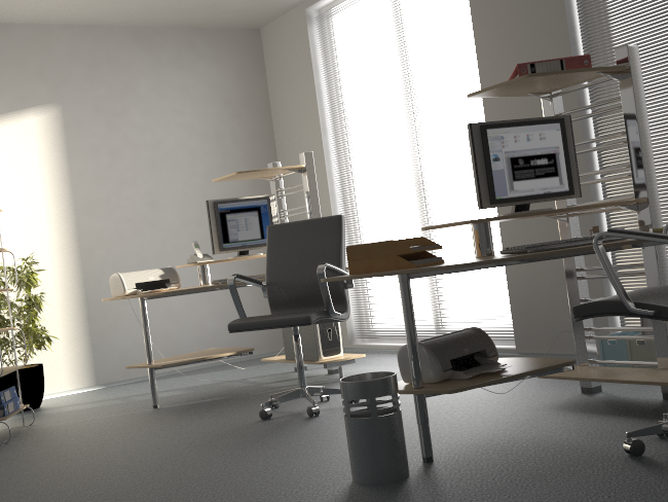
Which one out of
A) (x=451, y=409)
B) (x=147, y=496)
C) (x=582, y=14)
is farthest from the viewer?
(x=582, y=14)

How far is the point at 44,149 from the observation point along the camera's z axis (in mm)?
7258

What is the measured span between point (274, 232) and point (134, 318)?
2.66 metres

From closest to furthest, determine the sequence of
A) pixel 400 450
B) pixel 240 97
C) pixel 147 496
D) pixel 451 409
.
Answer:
pixel 400 450
pixel 147 496
pixel 451 409
pixel 240 97

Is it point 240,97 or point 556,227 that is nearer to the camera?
point 556,227

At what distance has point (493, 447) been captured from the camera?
11.7 feet

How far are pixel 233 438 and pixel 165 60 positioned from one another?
442 centimetres

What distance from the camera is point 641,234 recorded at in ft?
9.65

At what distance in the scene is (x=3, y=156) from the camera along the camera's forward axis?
7.08 metres

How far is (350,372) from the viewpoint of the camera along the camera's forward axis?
6314mm

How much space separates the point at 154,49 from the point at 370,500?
5697mm

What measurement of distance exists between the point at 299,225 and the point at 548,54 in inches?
72.3

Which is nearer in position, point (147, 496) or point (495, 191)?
point (147, 496)

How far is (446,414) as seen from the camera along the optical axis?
4.37 meters

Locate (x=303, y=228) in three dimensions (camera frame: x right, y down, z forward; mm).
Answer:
(-176, -128, 5273)

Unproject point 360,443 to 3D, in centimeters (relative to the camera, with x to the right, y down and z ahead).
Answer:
(9, 68, 322)

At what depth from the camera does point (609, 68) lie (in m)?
3.96

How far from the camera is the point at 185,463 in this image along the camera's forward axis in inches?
157

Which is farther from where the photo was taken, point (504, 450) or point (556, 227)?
point (556, 227)

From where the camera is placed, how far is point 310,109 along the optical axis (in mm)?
7833

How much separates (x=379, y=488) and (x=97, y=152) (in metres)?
5.08

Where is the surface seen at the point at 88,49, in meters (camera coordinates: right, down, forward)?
(-2.04, -1.67, 7.52)

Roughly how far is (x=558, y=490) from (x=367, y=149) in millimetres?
4716
